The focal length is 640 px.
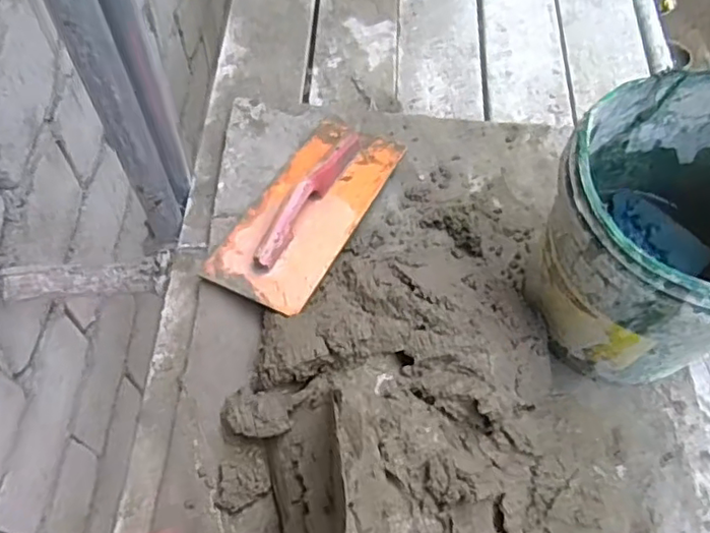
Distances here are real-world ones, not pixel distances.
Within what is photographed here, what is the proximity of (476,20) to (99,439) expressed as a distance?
48.07 inches

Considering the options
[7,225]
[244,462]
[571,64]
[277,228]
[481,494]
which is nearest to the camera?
[481,494]

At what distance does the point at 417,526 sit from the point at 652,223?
497 millimetres

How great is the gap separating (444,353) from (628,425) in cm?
28.6

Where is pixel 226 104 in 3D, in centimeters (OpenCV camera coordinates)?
(-21.7, -27.2, 106.8)

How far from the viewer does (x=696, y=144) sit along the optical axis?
2.598 feet

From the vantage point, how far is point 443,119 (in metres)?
1.068

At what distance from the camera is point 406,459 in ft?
2.172

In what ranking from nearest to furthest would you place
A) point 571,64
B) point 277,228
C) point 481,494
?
point 481,494 < point 277,228 < point 571,64

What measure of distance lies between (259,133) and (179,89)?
3.552 feet

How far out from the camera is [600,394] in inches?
33.35

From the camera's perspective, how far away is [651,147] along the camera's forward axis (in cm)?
81.5

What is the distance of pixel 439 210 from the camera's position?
0.969 metres

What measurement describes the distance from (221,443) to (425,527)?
0.278 meters

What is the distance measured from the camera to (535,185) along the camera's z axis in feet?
3.293

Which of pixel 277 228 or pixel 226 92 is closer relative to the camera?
pixel 277 228

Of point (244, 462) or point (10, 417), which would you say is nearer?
point (244, 462)

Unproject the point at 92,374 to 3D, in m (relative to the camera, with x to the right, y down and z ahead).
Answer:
(-0.580, 0.240, 1.409)

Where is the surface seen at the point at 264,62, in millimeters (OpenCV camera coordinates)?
(-159, -357, 1116)

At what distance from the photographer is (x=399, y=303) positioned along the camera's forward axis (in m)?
0.782

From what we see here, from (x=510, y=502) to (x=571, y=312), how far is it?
0.785 ft

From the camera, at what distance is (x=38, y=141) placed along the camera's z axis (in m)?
1.089

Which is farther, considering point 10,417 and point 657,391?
point 10,417
